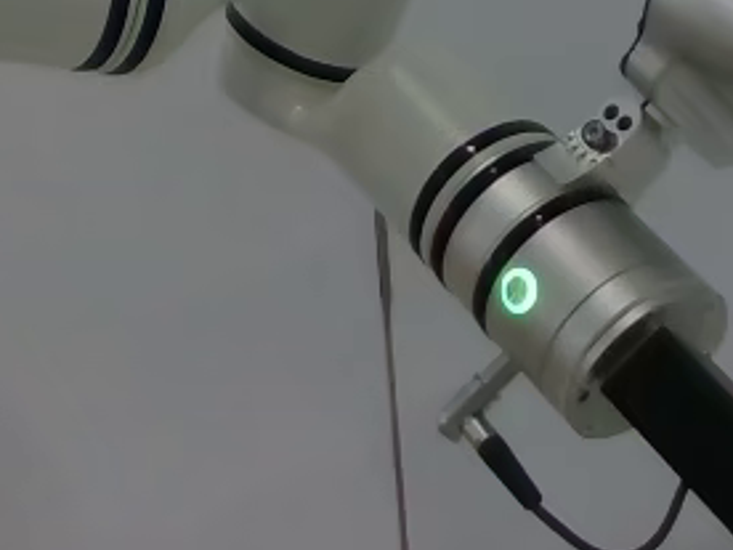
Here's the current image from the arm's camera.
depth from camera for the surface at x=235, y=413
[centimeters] 72.5 centimetres
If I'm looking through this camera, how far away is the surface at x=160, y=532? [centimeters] 72.6 centimetres
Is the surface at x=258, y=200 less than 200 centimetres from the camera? Yes
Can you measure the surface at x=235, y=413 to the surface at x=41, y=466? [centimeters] 8.8 centimetres
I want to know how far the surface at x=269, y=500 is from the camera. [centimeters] 73.4 centimetres
